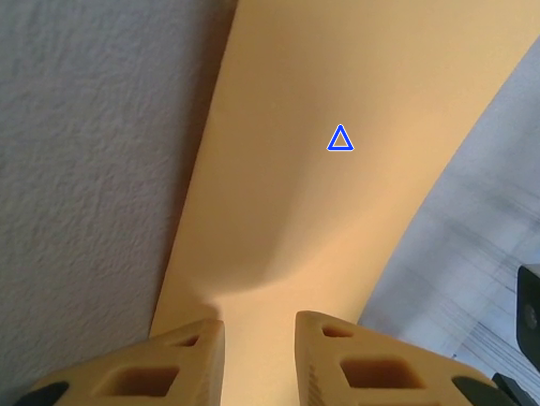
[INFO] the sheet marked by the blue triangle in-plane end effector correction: 18 millimeters to the right, then 41 millimeters up
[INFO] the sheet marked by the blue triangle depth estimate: 86 millimeters
